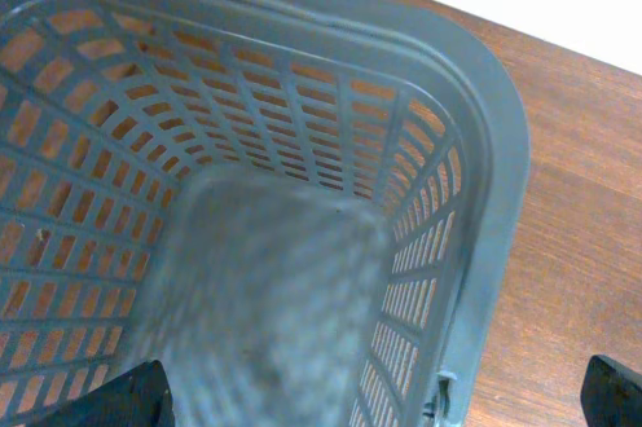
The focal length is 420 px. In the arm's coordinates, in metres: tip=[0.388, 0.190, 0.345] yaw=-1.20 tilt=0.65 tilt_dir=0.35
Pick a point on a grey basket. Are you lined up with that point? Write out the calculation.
Grey basket: at (258, 153)
Spot straight below the gripper: (373, 331)
Offset right in the image ≈ -0.108 m
Offset up in the image ≈ 0.162 m
Image right, in the arm's axes = (cos(yaw), sin(yaw)) = (cos(-1.20), sin(-1.20)) = (0.362, -0.932)
Image up, in the arm's axes = (-sin(yaw), cos(yaw)) = (0.932, 0.362)
Move = offset right × image right + offset up × image up = -0.108 × (0.362, -0.932) + 0.162 × (0.932, 0.362) = (0.112, 0.159) m
Target = tip + move = (0.388, 0.190) + (0.112, 0.159) = (0.500, 0.349) m
Distance to move = √(0.112² + 0.159²) = 0.194 m
Lined up (within 0.02 m)? 0.194 ≥ 0.02, so no
